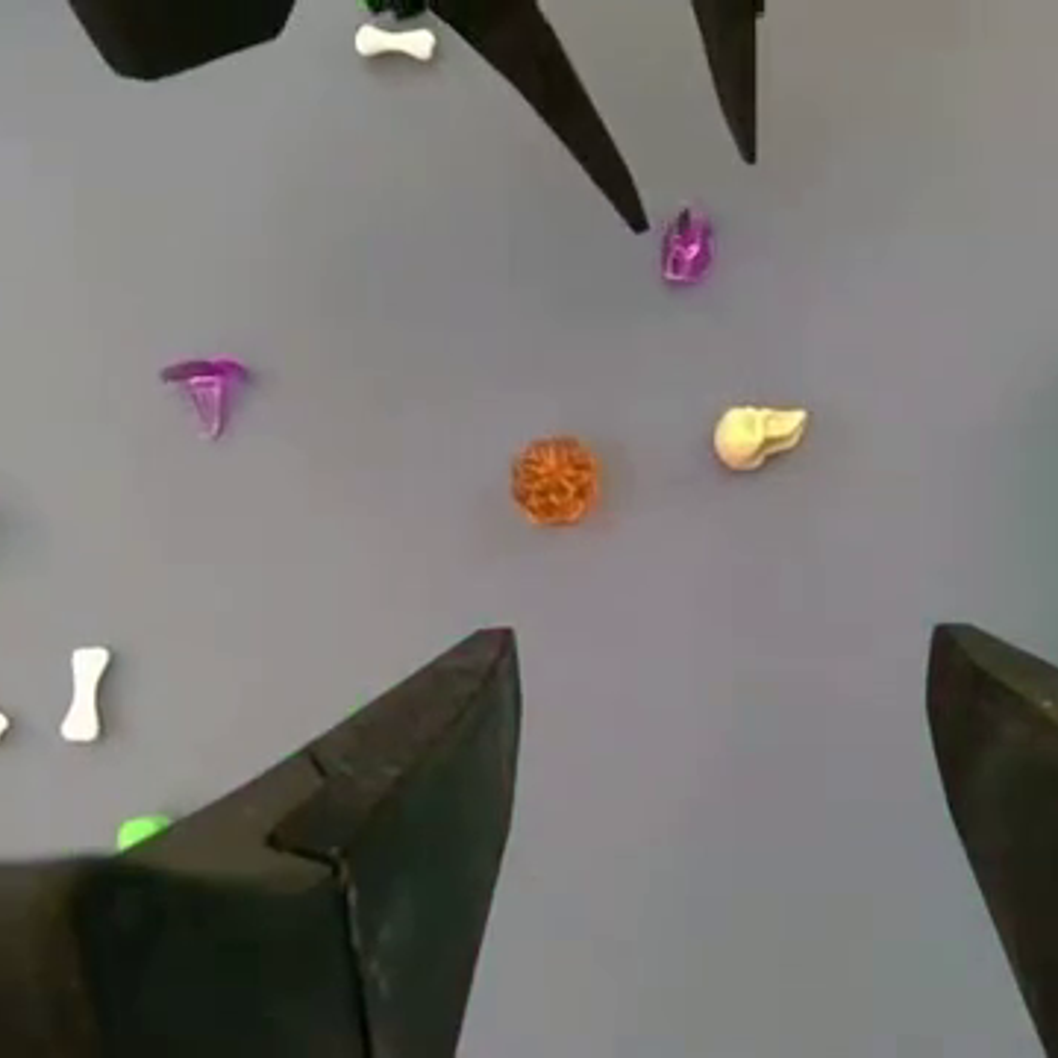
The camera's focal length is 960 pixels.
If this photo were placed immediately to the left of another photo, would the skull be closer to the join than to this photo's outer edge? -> Yes
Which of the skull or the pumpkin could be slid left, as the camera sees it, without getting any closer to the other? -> The pumpkin
